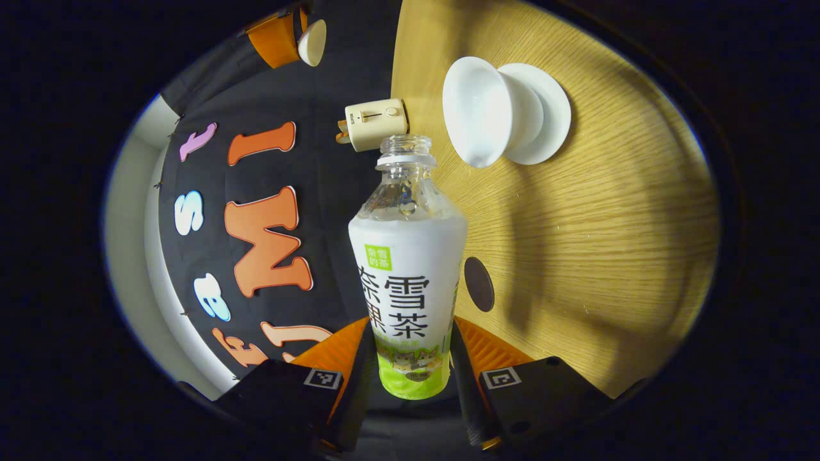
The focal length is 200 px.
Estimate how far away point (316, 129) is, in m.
0.52
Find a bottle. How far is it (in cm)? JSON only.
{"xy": [408, 225], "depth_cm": 7.7}
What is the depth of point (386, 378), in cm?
10.8
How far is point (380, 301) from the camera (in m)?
0.09
